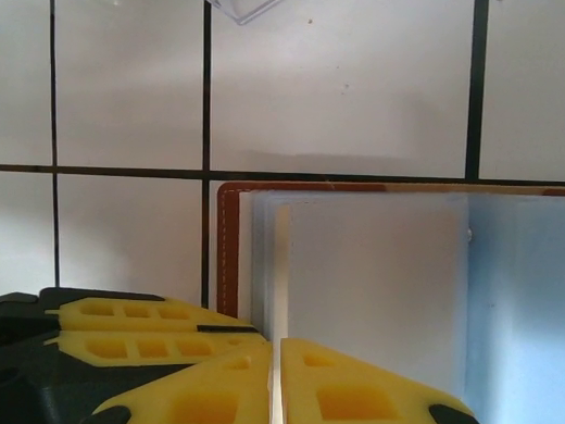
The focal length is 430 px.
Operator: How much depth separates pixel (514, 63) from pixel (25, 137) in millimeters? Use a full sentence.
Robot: Subtracting the depth of pixel (514, 63) from that of pixel (25, 137) gives 108 mm.
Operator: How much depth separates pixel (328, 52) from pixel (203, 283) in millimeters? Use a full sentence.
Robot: Subtracting the depth of pixel (328, 52) from that of pixel (203, 283) gives 34 mm.
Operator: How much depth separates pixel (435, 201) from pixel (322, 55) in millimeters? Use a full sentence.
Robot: Subtracting the depth of pixel (435, 201) from that of pixel (322, 55) gives 24 mm.
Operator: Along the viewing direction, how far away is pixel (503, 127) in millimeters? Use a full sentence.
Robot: Relative to the camera, pixel (503, 127) sits at a depth of 125 mm.
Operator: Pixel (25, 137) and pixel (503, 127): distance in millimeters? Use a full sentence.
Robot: The vector from pixel (25, 137) to pixel (503, 127) has a length of 232 mm.
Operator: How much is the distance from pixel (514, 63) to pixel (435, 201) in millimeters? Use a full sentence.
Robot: From pixel (514, 63) to pixel (435, 201) it is 45 mm.
